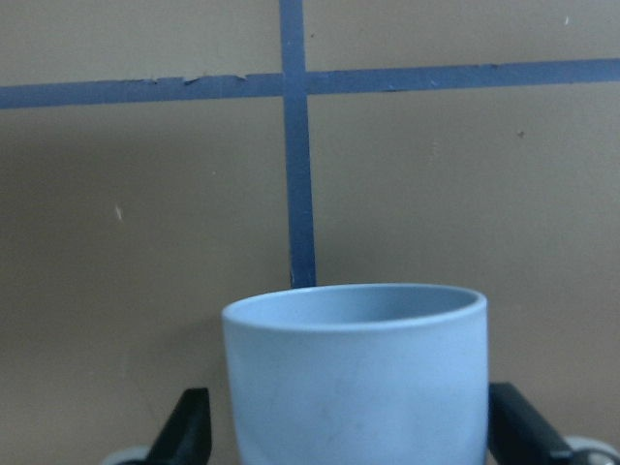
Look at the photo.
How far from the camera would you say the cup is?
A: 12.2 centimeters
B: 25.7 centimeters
A
